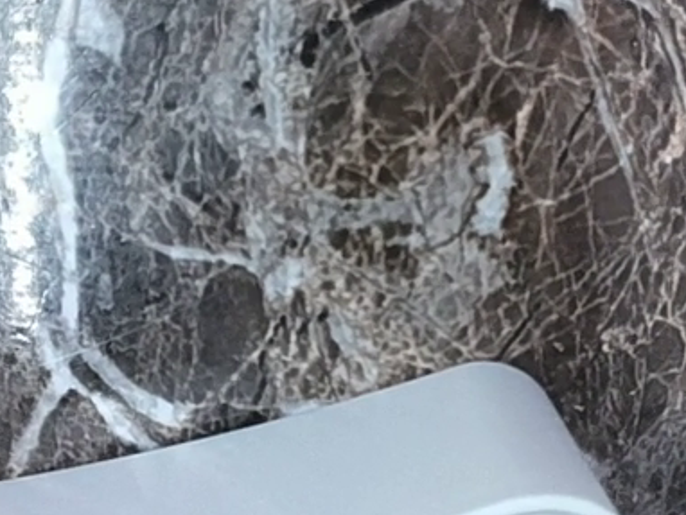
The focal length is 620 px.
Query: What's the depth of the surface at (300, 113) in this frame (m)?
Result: In camera coordinates, the surface at (300, 113) has a depth of 0.090 m.
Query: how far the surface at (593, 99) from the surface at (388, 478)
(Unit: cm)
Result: The distance from the surface at (593, 99) to the surface at (388, 478) is 6.2 cm.
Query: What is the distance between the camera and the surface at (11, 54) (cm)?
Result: The surface at (11, 54) sits 9.2 cm from the camera.
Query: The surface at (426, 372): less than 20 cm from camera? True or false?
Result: True.
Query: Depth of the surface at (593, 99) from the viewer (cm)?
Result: The estimated depth of the surface at (593, 99) from the camera is 8.6 cm.
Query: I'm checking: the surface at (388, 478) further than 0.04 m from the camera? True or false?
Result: True.
